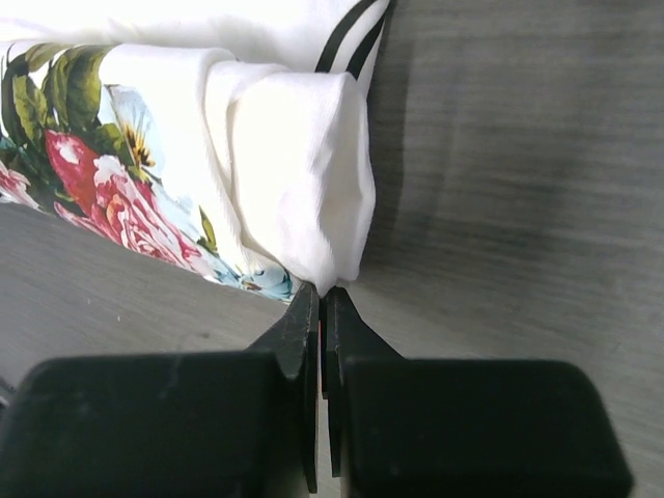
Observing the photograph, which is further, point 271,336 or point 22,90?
point 22,90

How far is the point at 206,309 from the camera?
210 millimetres

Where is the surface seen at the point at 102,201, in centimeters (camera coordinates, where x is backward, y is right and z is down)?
(-15.6, -9.0, -1.8)

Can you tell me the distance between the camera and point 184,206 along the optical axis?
13.0 centimetres

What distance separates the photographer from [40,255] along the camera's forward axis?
11.55 inches

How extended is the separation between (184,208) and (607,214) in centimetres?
12.3

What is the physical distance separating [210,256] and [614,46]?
0.419 ft

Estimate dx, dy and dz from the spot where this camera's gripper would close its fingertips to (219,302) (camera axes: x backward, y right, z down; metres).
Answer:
(-0.053, -0.054, 0.009)

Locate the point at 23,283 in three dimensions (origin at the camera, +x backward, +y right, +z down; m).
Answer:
(-0.325, -0.251, 0.029)

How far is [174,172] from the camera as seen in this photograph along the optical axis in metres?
0.12

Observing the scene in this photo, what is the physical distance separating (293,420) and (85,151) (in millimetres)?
140

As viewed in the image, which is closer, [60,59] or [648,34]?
[648,34]

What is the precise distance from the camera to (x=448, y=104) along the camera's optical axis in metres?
0.12

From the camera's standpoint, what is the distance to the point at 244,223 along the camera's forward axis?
12.6 cm

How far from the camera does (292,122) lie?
107 mm

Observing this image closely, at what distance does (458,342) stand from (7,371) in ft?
1.56

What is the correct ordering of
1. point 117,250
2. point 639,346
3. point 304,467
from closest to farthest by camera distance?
point 304,467 < point 639,346 < point 117,250

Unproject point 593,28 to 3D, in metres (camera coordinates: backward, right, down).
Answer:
(-0.098, 0.063, -0.053)

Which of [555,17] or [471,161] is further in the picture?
[471,161]

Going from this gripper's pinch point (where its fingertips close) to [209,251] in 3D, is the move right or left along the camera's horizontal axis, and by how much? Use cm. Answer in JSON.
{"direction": "left", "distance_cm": 3.9}

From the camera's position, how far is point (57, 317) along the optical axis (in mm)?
311

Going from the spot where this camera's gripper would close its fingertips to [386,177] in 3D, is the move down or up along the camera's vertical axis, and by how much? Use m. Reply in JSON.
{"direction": "up", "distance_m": 0.042}

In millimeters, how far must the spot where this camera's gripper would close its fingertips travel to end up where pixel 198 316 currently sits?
98

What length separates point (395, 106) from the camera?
12.8 cm

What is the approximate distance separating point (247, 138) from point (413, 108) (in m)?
0.05

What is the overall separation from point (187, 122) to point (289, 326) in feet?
0.21

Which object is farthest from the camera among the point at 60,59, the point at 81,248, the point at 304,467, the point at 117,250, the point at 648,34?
the point at 81,248
